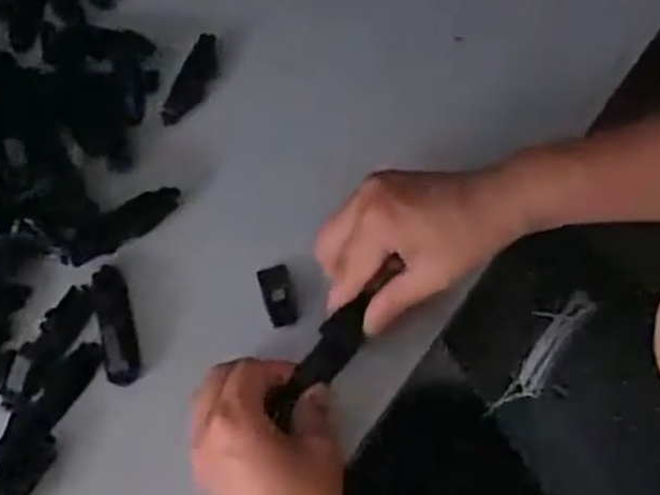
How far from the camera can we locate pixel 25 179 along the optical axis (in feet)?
1.721

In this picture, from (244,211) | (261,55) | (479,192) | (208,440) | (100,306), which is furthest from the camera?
(261,55)

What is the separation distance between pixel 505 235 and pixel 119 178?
262mm

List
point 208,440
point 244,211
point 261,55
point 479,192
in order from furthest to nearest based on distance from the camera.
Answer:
point 261,55 > point 244,211 > point 479,192 > point 208,440

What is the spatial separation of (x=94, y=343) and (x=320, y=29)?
305 mm

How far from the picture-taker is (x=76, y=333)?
473 millimetres

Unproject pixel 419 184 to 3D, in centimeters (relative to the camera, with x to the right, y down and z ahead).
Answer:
(4.9, -3.4, 43.3)

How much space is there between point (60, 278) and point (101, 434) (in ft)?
0.334

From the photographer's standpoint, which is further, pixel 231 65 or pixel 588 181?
pixel 231 65

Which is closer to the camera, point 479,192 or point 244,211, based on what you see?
point 479,192

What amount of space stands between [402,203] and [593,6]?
1.096 feet

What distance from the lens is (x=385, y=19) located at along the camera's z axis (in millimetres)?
632

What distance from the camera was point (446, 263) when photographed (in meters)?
0.426

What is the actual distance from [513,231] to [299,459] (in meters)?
0.165

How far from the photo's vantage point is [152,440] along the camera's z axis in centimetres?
46.7

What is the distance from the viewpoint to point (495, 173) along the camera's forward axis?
0.435 m

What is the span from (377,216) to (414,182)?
33 mm

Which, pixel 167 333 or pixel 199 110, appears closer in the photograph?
pixel 167 333

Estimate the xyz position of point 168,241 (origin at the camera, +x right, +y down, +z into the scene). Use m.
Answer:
(-0.103, -0.004, 0.518)

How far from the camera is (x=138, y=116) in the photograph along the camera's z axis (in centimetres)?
57.0

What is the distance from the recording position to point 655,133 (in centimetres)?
43.8

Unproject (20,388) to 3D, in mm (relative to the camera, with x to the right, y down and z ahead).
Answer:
(-174, 80, 458)

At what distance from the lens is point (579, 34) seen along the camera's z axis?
25.12 inches
